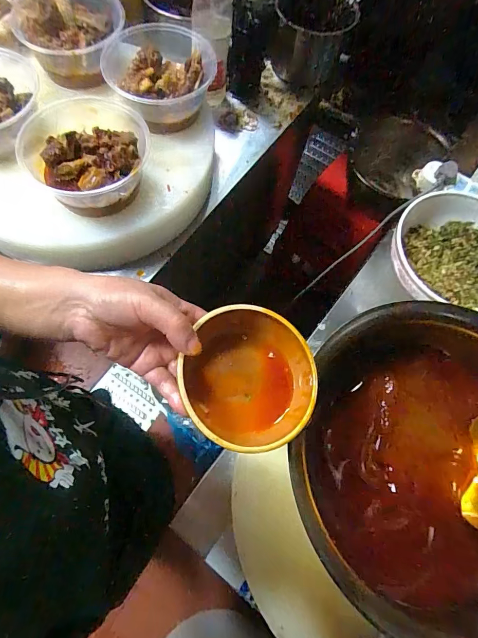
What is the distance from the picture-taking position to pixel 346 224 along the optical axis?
3.906 feet

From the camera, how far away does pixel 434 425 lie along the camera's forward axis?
0.414 meters

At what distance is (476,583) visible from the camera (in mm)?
359

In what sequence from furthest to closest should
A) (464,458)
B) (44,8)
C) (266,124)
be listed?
(266,124)
(44,8)
(464,458)

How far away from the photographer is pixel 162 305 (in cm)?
27.3

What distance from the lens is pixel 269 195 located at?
1231mm

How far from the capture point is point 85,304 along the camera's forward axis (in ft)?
0.912

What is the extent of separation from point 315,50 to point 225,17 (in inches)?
8.35

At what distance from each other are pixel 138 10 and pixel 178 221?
1.572 ft

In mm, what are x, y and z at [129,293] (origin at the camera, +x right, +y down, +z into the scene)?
(-86, -19, 276)

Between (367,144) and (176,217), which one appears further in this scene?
(367,144)

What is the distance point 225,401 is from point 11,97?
0.559 metres

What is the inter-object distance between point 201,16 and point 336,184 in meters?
0.593

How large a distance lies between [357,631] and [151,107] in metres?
0.711

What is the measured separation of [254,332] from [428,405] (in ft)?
0.749

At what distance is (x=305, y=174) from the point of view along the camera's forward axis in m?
1.122

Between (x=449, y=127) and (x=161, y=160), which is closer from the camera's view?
(x=161, y=160)

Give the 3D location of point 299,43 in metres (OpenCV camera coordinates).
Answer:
(0.112, -0.531, 0.724)

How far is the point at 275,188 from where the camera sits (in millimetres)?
1200

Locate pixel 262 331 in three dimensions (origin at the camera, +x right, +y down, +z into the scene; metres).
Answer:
(0.019, 0.012, 0.329)

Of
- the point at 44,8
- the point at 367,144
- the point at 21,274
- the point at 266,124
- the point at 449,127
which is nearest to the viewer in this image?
the point at 21,274

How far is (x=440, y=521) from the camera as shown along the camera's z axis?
1.281ft

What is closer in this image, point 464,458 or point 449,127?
point 464,458
